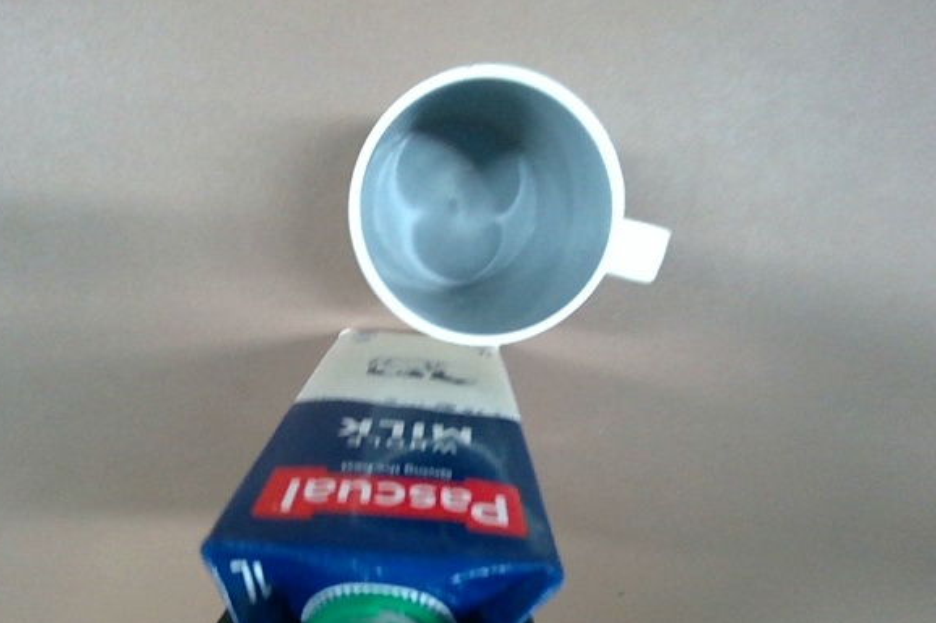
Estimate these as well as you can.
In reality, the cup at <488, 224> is 8.1 cm wide.
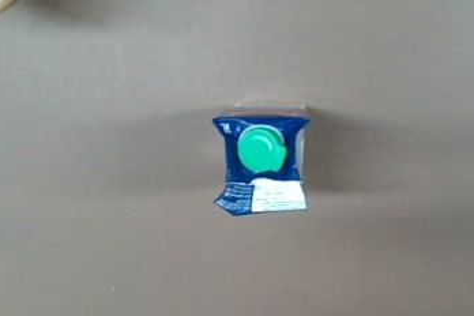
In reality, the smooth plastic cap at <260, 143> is 3.4 cm wide.
